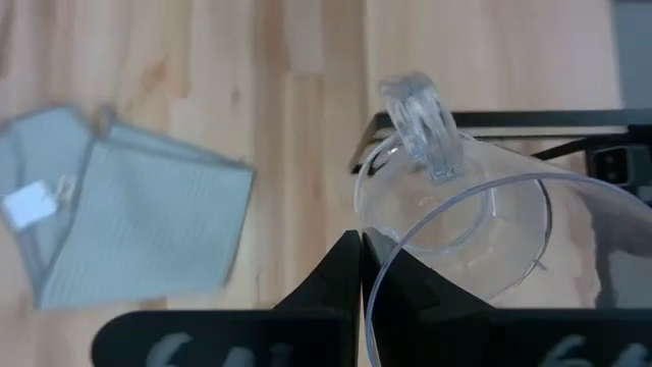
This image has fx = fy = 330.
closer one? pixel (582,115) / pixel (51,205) pixel (582,115)
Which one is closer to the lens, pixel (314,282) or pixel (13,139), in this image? pixel (314,282)
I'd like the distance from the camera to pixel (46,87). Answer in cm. 37.1
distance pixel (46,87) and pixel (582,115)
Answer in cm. 51.6
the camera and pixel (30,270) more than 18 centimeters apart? yes
